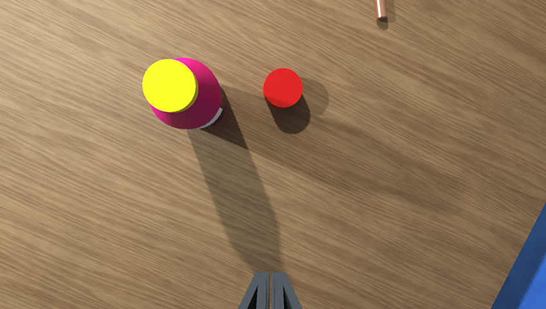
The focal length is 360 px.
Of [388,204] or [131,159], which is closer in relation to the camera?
[131,159]

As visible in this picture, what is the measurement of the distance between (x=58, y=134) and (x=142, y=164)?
0.286 feet

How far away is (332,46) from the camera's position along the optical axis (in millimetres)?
375

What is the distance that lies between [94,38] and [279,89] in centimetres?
19.2

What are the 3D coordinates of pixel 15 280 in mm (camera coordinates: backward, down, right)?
(-369, 130, -266)

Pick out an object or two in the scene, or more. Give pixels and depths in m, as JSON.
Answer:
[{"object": "cylinder", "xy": [282, 88], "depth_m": 0.349}, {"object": "bottle", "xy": [182, 91], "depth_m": 0.207}]

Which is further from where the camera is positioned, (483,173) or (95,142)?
(483,173)

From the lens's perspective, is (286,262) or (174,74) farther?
(286,262)

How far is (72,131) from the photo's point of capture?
0.362 m

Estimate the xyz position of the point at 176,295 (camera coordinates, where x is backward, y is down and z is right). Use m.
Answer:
(-0.383, 0.151, -0.103)

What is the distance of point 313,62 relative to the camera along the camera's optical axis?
37.4cm

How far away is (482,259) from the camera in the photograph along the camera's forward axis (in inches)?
15.97

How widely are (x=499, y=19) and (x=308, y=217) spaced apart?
0.976 feet

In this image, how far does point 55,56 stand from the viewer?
35.5cm

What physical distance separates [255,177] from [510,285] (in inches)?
20.80

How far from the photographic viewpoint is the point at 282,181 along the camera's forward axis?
1.252ft

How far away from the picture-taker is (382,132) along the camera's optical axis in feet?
1.265

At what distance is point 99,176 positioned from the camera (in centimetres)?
36.7
